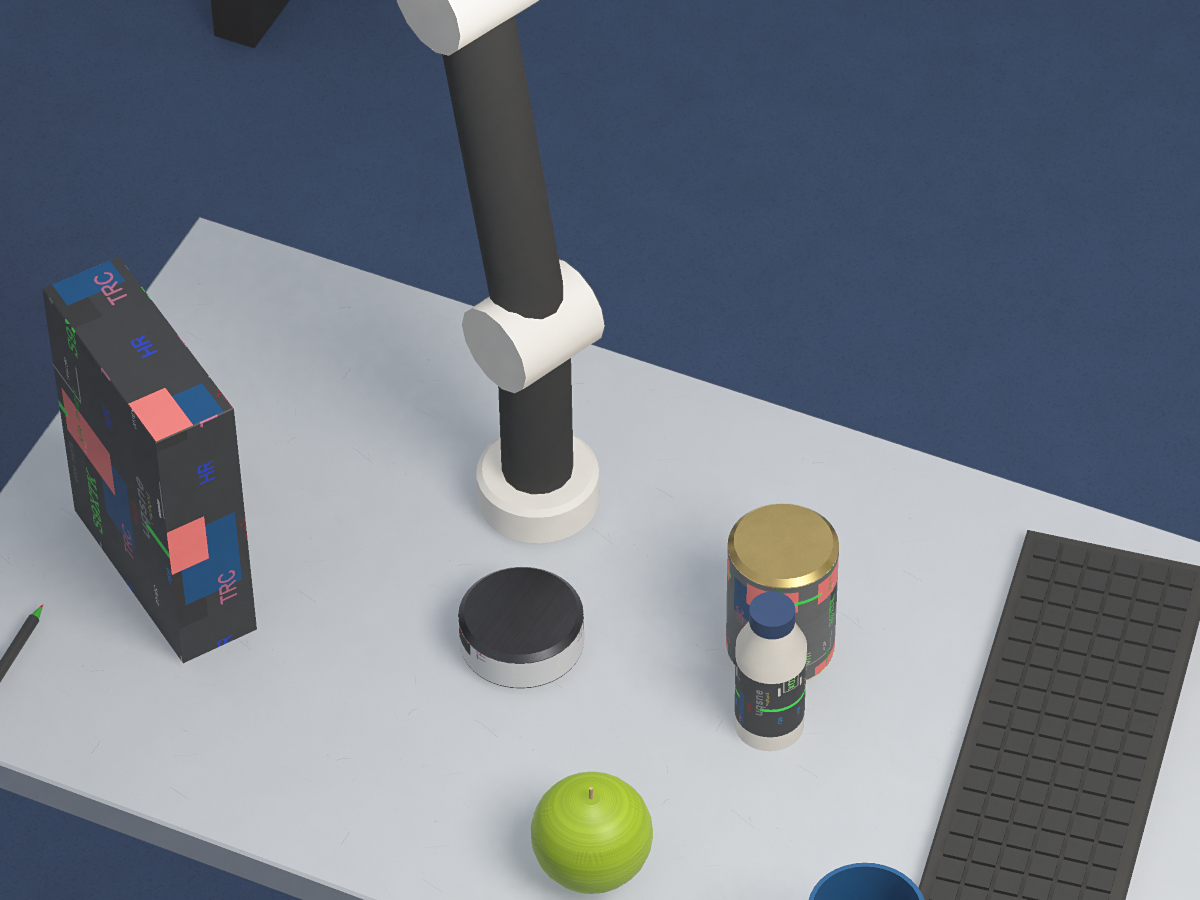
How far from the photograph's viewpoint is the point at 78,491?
3.141 m

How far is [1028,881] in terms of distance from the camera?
2.928m

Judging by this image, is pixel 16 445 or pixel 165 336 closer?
pixel 165 336

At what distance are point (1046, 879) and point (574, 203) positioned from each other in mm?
1473

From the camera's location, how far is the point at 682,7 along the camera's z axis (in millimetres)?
4459

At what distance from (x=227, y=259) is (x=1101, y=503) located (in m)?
1.009

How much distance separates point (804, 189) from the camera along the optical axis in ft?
14.065

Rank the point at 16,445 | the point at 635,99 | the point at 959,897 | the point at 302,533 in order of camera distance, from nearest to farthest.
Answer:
the point at 959,897, the point at 302,533, the point at 16,445, the point at 635,99

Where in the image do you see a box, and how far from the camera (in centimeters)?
(151, 458), 293.6 centimeters

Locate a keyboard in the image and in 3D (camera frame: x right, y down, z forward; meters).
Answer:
(1067, 726), at (0.311, 0.184, 3.017)

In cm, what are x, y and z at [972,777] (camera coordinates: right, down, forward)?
(24.5, 21.6, 298.5)

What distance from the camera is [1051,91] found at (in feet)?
14.348

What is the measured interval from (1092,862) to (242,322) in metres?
0.768

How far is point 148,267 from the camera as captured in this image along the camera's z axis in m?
4.227

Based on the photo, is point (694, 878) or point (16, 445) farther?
point (16, 445)

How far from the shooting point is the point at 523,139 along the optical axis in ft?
9.588

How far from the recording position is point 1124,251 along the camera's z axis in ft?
13.870

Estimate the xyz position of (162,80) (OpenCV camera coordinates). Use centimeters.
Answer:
(-42.5, -35.9, 439.7)

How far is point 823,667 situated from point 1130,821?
240 mm
